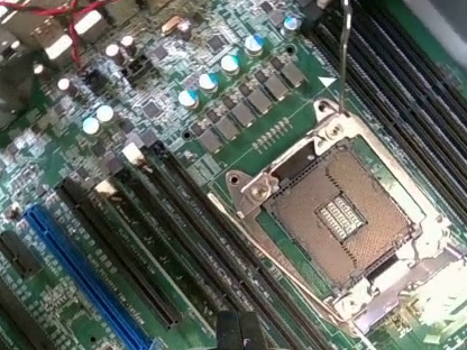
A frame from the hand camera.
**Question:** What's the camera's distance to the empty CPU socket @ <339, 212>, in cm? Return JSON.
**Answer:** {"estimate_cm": 21.6}

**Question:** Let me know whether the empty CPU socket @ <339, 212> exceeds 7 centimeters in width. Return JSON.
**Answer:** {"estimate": false}

